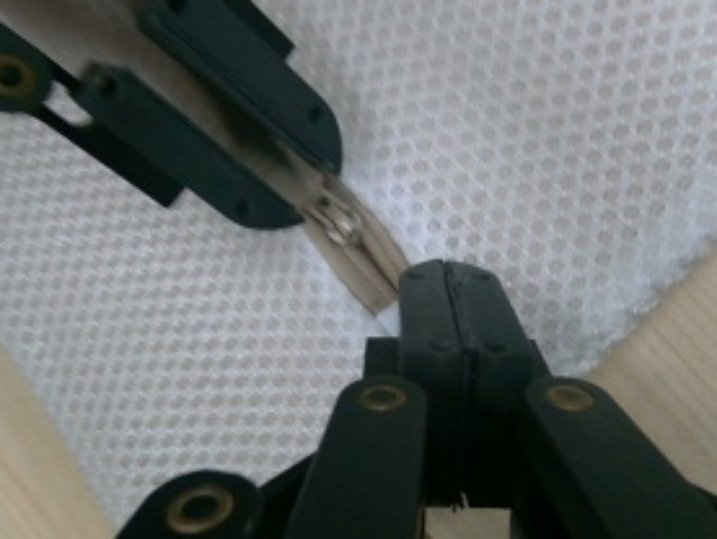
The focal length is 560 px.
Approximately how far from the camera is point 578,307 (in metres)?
0.107

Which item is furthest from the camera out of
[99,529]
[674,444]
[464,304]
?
[99,529]

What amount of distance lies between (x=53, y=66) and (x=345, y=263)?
61mm

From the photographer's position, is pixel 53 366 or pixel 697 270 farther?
pixel 53 366

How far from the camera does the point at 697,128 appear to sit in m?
0.103

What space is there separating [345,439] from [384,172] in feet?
0.244

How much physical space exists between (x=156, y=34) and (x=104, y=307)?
0.070 meters

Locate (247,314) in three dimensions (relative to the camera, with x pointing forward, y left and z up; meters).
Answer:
(0.125, 0.024, -0.010)

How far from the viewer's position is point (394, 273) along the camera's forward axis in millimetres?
115

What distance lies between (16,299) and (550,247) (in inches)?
4.88

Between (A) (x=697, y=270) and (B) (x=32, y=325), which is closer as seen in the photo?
(A) (x=697, y=270)

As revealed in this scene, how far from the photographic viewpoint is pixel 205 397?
0.415 feet

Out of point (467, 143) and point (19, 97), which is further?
point (467, 143)

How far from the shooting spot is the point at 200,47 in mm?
89

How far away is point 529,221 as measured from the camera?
0.361 feet

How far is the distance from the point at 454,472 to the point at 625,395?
0.055 metres

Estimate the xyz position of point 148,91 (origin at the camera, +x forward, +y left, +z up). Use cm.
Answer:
(8.6, 3.1, 2.6)

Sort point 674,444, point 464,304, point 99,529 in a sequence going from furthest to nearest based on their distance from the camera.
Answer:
point 99,529 → point 674,444 → point 464,304

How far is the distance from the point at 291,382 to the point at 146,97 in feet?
0.210

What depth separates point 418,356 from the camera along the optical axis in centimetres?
6.5

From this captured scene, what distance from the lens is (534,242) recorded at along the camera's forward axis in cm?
10.9

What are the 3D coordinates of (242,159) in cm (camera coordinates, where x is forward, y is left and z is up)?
(11.3, 2.3, 2.2)

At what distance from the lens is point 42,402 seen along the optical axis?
0.137 meters
